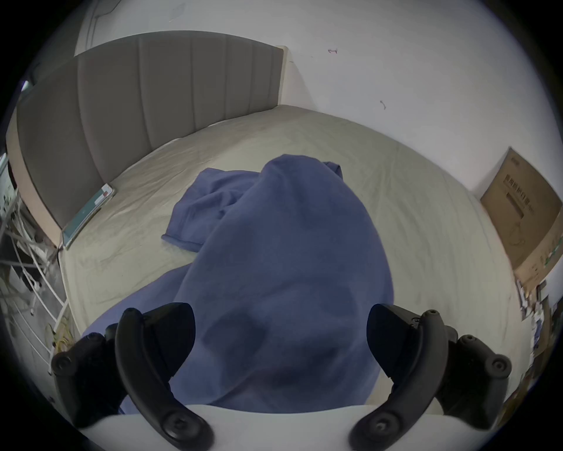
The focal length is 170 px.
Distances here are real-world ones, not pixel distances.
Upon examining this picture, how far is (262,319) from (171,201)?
21.6 cm

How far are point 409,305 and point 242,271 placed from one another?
19.9 centimetres

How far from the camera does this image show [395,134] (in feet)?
2.28

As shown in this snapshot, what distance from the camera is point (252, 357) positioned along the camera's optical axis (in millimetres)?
100

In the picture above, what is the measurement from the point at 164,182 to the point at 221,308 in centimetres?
25.3

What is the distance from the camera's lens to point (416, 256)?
0.20 metres

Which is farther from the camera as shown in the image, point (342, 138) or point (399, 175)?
point (342, 138)

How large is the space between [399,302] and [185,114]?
2.085 ft

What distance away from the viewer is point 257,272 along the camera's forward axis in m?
0.14

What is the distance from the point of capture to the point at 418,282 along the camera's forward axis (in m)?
0.17

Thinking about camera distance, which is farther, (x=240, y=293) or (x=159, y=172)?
(x=159, y=172)

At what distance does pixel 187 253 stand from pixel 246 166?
0.639 feet

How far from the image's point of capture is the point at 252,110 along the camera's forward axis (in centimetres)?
62.5

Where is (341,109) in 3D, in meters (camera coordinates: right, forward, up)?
(0.334, 0.744, 0.652)

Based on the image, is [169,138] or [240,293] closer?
[240,293]

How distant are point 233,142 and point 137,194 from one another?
0.25m

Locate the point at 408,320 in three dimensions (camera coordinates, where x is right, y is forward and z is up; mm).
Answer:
(56, 53, -42)

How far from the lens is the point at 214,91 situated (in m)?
0.40

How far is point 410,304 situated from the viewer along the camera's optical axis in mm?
152

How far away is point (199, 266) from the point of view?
136mm

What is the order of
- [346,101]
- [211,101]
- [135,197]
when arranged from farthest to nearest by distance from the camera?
[346,101] → [211,101] → [135,197]

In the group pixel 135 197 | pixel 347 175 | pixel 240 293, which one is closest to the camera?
pixel 240 293

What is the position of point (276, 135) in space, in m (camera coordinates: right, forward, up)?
(-0.014, 0.421, 0.252)
